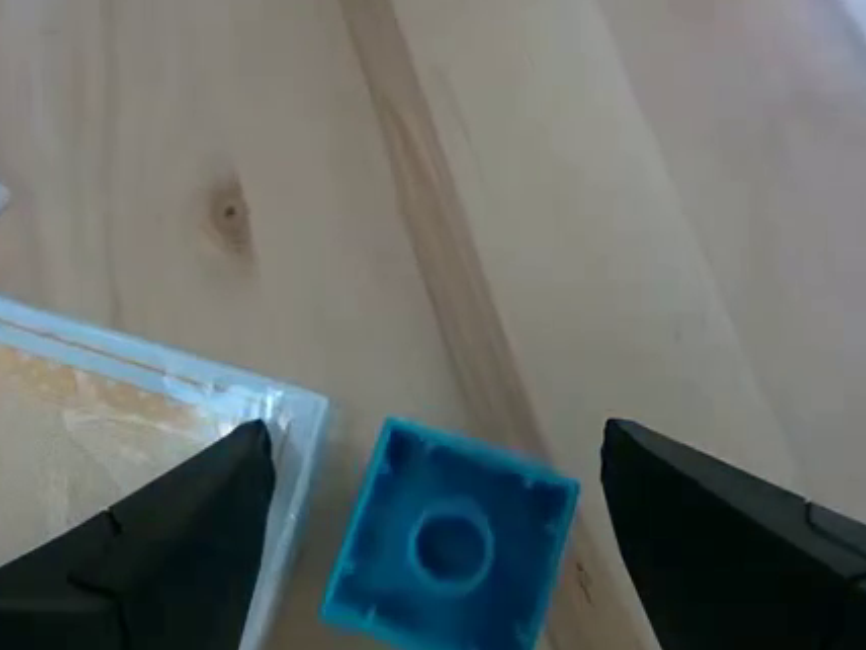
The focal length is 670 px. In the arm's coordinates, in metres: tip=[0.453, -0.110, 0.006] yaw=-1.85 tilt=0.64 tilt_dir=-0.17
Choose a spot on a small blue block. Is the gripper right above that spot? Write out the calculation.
Small blue block: at (442, 582)
Going straight down, the gripper lands at: (451, 464)
Gap right in the picture: about -0.002 m
Gap up in the picture: about -0.018 m
Picture right, in the arm's axes = (cos(yaw), sin(yaw)) = (cos(-1.85), sin(-1.85)) = (-0.276, -0.961)
Picture up, in the arm's axes = (-sin(yaw), cos(yaw)) = (0.961, -0.276)
Move = gap right * picture right + gap up * picture up = -0.002 * (-0.276, -0.961) + (-0.018) * (0.961, -0.276) = (-0.017, 0.007) m
Target = tip + move = (0.453, -0.110) + (-0.017, 0.007) = (0.436, -0.103) m
Length of the move = sqrt((-0.017)^2 + 0.007^2) = 0.018 m
Lined up (within 0.02 m)? 0.018 < 0.02, so yes
